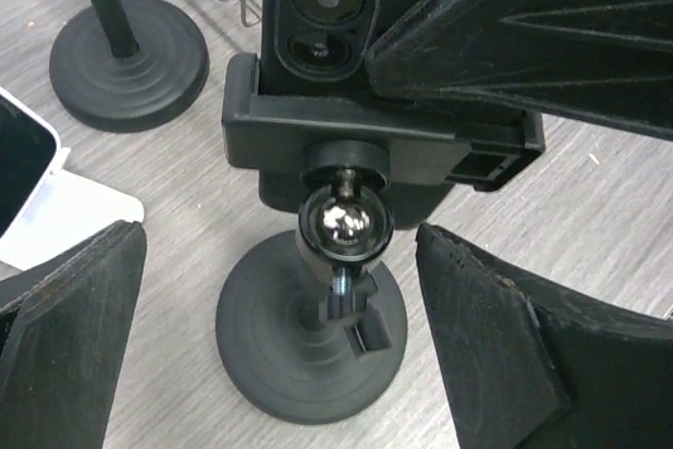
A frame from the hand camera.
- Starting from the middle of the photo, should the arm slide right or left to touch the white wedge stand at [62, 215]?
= left
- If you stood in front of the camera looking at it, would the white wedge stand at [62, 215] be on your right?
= yes
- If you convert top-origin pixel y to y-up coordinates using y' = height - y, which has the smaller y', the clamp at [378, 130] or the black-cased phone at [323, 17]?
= the clamp
